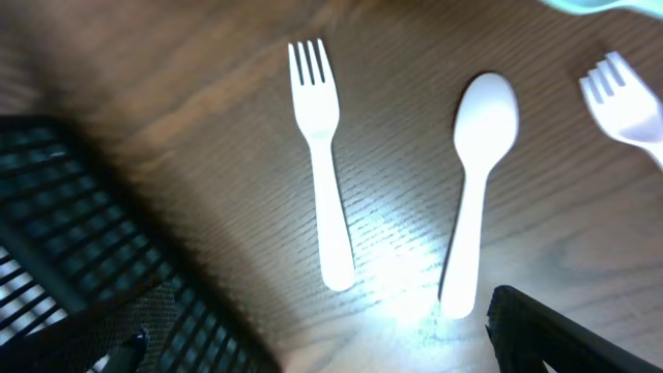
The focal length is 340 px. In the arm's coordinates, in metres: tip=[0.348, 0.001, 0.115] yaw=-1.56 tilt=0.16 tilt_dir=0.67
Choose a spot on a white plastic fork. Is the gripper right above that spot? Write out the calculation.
White plastic fork: pixel (314, 87)
Where the gripper would land: (348, 181)
Gap right in the image: about -0.021 m
Gap up in the image: about 0.057 m
Image right, in the arm's axes = (cos(yaw), sin(yaw)) = (cos(-1.56), sin(-1.56)) = (0.011, -1.000)
Image up, in the arm's axes = (-sin(yaw), cos(yaw)) = (1.000, 0.011)
Move = gap right * image right + gap up * image up = -0.021 * (0.011, -1.000) + 0.057 * (1.000, 0.011) = (0.057, 0.022) m
Target = tip + move = (0.348, 0.001) + (0.057, 0.022) = (0.405, 0.023) m
Distance to move = sqrt(0.057^2 + 0.022^2) = 0.061 m
Lined up (within 0.02 m)? 0.061 >= 0.02, so no
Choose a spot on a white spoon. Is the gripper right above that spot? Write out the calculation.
White spoon: pixel (487, 117)
Where the gripper would land: (348, 181)
Gap right in the image: about 0.077 m
Gap up in the image: about 0.042 m
Image right, in the arm's axes = (cos(yaw), sin(yaw)) = (cos(-1.56), sin(-1.56)) = (0.011, -1.000)
Image up, in the arm's axes = (-sin(yaw), cos(yaw)) = (1.000, 0.011)
Move = gap right * image right + gap up * image up = 0.077 * (0.011, -1.000) + 0.042 * (1.000, 0.011) = (0.043, -0.077) m
Target = tip + move = (0.348, 0.001) + (0.043, -0.077) = (0.391, -0.076) m
Distance to move = sqrt(0.043^2 + (-0.077)^2) = 0.088 m
Lined up (within 0.02 m)? 0.088 >= 0.02, so no
